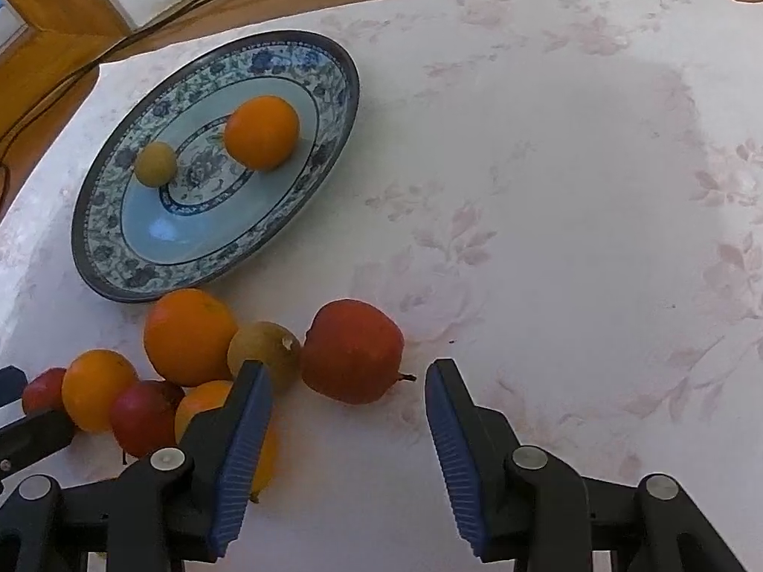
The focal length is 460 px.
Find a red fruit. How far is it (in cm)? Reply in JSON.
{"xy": [350, 357], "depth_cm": 12.8}
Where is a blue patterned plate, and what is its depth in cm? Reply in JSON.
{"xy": [140, 242], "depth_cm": 21.7}
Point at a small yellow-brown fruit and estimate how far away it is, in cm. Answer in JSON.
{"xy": [156, 158], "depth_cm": 22.1}
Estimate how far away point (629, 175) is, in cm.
14.6
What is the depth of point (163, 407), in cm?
14.2
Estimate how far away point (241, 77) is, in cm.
25.8
